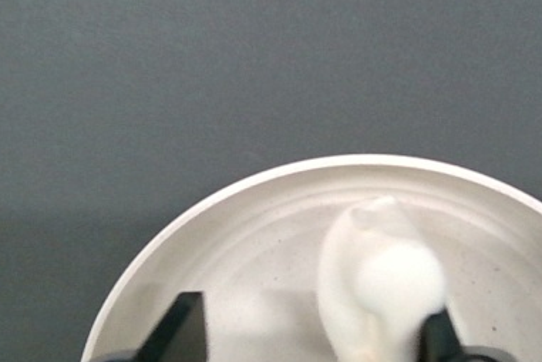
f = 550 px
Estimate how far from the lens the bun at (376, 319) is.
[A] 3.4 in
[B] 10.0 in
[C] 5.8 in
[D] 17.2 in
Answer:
C
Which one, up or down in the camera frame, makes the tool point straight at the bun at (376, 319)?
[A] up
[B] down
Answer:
A
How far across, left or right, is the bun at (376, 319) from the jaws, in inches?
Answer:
right 0.7 in
